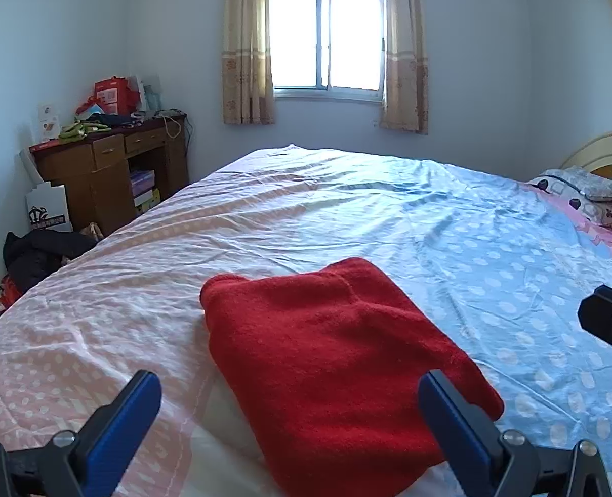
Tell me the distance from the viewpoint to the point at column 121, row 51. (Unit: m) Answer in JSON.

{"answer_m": 1.930}

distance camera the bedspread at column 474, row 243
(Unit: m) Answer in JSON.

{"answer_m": 0.569}

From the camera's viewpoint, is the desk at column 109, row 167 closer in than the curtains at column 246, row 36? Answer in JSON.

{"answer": true}

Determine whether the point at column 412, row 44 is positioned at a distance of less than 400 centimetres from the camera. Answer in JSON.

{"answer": true}

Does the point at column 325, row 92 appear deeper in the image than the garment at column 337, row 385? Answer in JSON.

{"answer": true}

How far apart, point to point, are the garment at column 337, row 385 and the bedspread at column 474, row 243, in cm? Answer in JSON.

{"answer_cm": 50.3}

